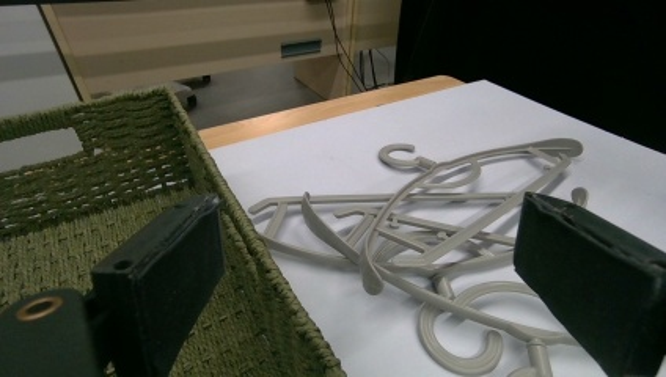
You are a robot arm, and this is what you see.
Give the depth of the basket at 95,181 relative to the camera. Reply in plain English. Approximately 329mm.
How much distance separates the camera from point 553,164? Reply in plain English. Approximately 471mm.
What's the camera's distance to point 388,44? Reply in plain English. Estimated at 1888mm.
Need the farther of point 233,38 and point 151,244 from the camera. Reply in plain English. Point 233,38 sits farther back.
